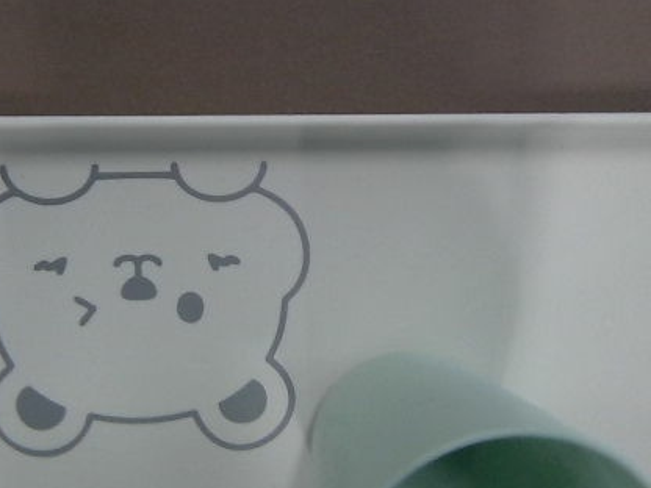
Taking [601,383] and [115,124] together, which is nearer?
[115,124]

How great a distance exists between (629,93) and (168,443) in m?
0.178

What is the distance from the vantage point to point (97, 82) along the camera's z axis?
0.205m

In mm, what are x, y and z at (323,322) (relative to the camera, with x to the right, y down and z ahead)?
(-1, 24, 225)

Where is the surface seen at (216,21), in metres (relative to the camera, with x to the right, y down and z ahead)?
(-0.032, -0.065, 0.206)

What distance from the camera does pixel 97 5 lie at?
201 millimetres

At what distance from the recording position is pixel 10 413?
21.6 cm

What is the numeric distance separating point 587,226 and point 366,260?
0.069 m

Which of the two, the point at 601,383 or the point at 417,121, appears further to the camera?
the point at 601,383

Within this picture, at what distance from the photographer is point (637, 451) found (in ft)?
0.805

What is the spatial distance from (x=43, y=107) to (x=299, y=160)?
0.077 metres

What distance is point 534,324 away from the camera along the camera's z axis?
0.233 m

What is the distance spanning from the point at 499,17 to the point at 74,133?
0.427 feet

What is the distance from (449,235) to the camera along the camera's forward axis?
225 millimetres

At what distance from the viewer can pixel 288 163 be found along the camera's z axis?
21.4cm

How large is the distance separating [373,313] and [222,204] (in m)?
0.057

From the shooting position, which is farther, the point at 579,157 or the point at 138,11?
the point at 579,157

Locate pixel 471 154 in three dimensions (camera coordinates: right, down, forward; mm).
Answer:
(44, -27, 221)

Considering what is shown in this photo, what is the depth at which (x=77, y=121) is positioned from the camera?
7.82 inches

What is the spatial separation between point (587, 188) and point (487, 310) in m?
0.048

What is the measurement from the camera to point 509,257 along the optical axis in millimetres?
228
